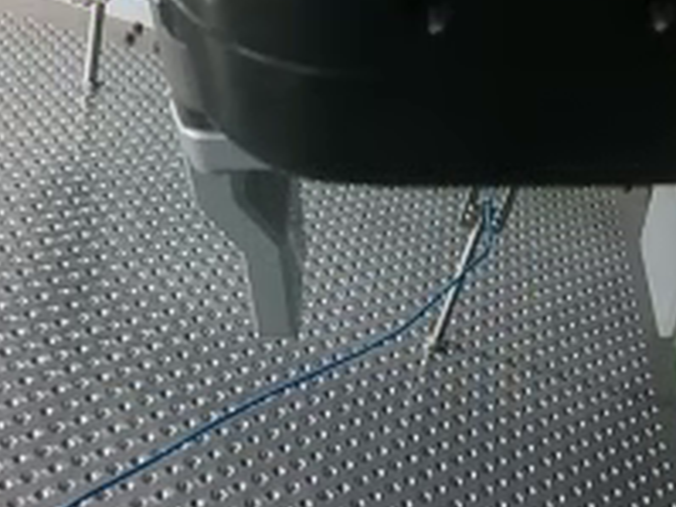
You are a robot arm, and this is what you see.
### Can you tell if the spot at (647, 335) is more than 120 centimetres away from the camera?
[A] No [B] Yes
A

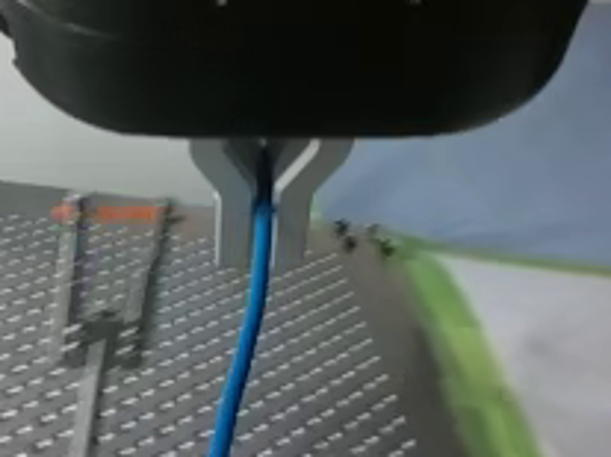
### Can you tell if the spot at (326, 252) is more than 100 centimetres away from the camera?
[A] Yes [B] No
B

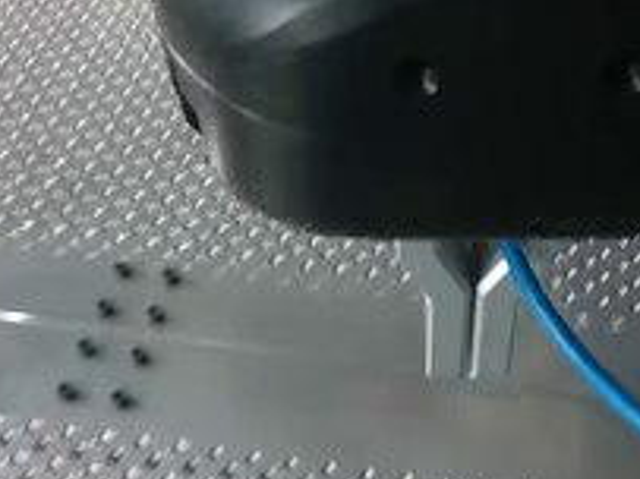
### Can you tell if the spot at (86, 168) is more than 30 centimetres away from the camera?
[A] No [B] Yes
B

